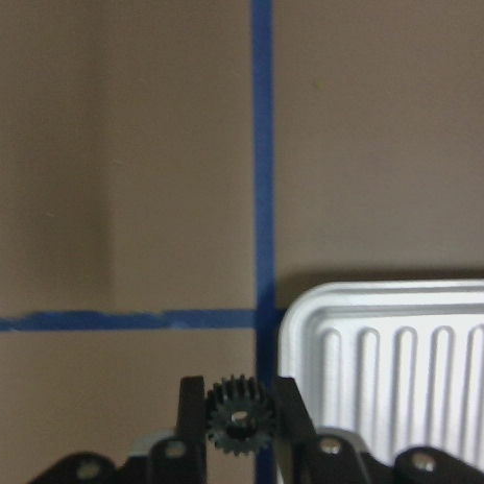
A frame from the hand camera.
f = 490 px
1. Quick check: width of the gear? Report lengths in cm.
Roughly 2cm.
